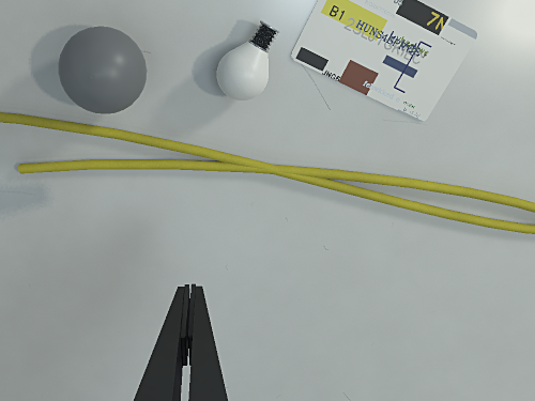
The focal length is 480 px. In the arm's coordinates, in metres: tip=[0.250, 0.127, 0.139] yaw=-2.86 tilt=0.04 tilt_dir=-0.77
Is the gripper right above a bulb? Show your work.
Bulb: at (247, 66)
Going straight down, the gripper lands at: (203, 181)
Error right in the image ≈ 0.025 m
Error up in the image ≈ 0.069 m
Image right, in the arm's axes = (cos(yaw), sin(yaw)) = (cos(-2.86), sin(-2.86)) = (-0.961, -0.278)
Image up, in the arm's axes = (-sin(yaw), cos(yaw)) = (0.278, -0.961)
Move = error right · image right + error up · image up = 0.025 · (-0.961, -0.278) + 0.069 · (0.278, -0.961) = (-0.005, -0.073) m
Target = tip + move = (0.250, 0.127) + (-0.005, -0.073) = (0.245, 0.054) m
Length of the move = √((-0.005)² + (-0.073)²) = 0.073 m
Lined up (within 0.02 m)? 0.073 ≥ 0.02, so no
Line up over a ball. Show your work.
Ball: at (102, 70)
Going straight down, the gripper lands at: (203, 181)
Error right in the image ≈ -0.042 m
Error up in the image ≈ 0.070 m
Image right, in the arm's axes = (cos(yaw), sin(yaw)) = (cos(-2.86), sin(-2.86)) = (-0.961, -0.278)
Image up, in the arm's axes = (-sin(yaw), cos(yaw)) = (0.278, -0.961)
Move = error right · image right + error up · image up = -0.042 · (-0.961, -0.278) + 0.070 · (0.278, -0.961) = (0.060, -0.056) m
Target = tip + move = (0.250, 0.127) + (0.060, -0.056) = (0.310, 0.071) m
Length of the move = √(0.060² + (-0.056)²) = 0.082 m
Lined up to begin with (within 0.02 m)? 0.082 ≥ 0.02, so no
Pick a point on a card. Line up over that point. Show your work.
Card: at (382, 42)
Going straight down, the gripper lands at: (203, 181)
Error right in the image ≈ 0.098 m
Error up in the image ≈ 0.077 m
Image right, in the arm's axes = (cos(yaw), sin(yaw)) = (cos(-2.86), sin(-2.86)) = (-0.961, -0.278)
Image up, in the arm's axes = (-sin(yaw), cos(yaw)) = (0.278, -0.961)
Move = error right · image right + error up · image up = 0.098 · (-0.961, -0.278) + 0.077 · (0.278, -0.961) = (-0.073, -0.101) m
Target = tip + move = (0.250, 0.127) + (-0.073, -0.101) = (0.177, 0.026) m
Length of the move = √((-0.073)² + (-0.101)²) = 0.125 m
Lined up to begin with (within 0.02 m)? 0.125 ≥ 0.02, so no
